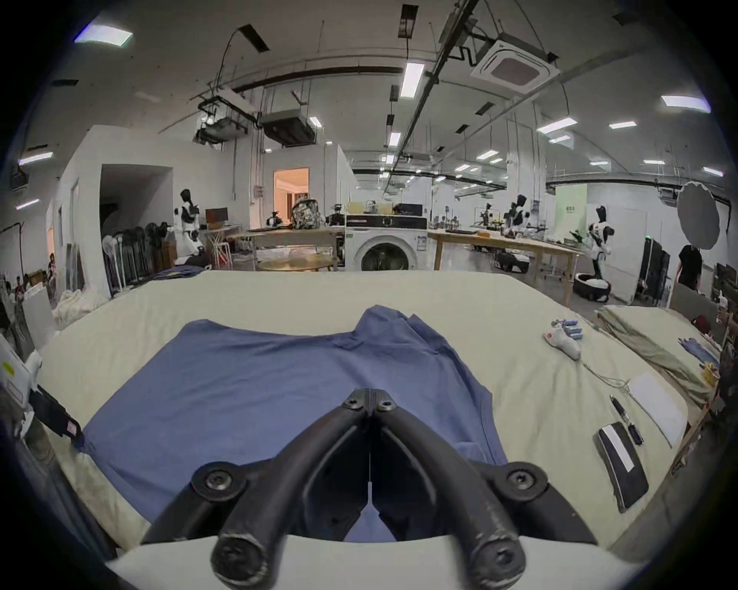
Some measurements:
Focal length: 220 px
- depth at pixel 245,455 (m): 0.20
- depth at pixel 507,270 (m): 3.75
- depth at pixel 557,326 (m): 0.44
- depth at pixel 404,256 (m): 1.57
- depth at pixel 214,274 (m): 0.97
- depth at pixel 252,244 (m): 1.64
